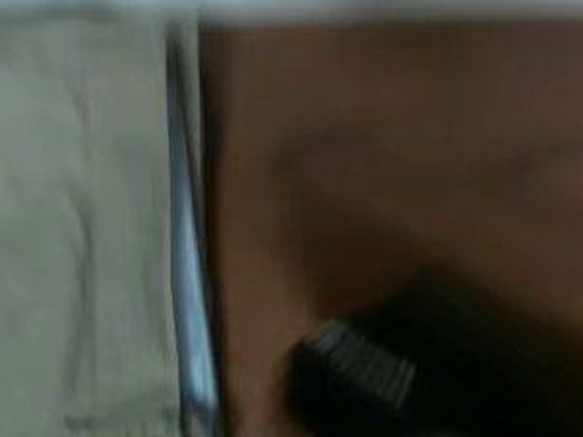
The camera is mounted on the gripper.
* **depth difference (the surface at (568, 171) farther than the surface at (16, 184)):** 7 cm.
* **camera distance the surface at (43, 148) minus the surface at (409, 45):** -10 cm.
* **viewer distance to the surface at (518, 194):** 33 cm.
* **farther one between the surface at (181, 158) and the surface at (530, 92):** The surface at (530, 92).
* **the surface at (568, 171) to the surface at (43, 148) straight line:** 25 cm.
